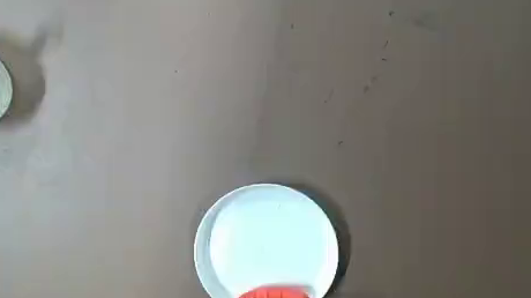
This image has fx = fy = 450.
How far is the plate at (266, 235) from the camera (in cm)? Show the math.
Actual size: about 18.3 cm
Edges: (194, 257), (336, 237)
Apparent size = sqrt((336 - 194)^2 + (257 - 237)^2) = 143 px
Depth = focal length * actual size / apparent size = 450 * 18.3 / 143 = 57.6 cm
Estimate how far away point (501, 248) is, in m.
0.583
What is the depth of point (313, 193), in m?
0.576
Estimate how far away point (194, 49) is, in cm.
55.4
